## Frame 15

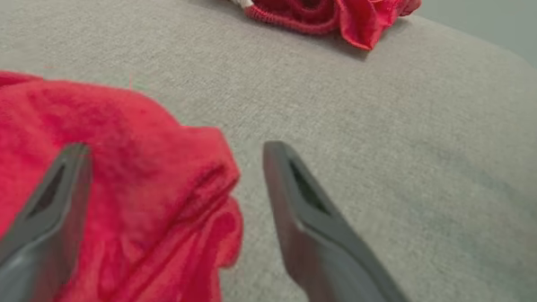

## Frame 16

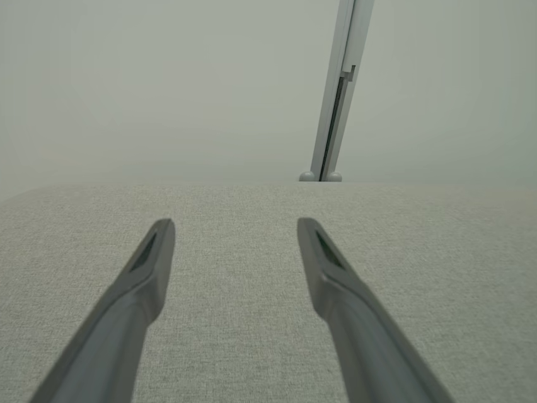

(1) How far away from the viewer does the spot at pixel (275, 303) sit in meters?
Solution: roughly 0.259 m
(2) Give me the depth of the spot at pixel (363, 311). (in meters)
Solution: roughly 0.071 m
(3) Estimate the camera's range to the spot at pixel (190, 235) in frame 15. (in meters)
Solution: roughly 0.109 m
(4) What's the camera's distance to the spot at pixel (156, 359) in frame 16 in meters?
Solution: roughly 0.206 m
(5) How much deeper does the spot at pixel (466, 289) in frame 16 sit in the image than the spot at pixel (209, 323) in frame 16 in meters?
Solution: roughly 0.059 m
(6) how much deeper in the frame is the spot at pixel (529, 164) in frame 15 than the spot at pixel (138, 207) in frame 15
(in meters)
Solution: roughly 0.170 m
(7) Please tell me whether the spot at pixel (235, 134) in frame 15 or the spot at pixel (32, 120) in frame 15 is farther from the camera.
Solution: the spot at pixel (235, 134) in frame 15
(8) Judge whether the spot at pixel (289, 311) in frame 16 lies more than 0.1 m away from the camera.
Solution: yes
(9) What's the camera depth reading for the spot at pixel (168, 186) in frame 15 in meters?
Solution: roughly 0.102 m
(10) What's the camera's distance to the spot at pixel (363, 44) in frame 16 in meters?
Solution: roughly 0.695 m
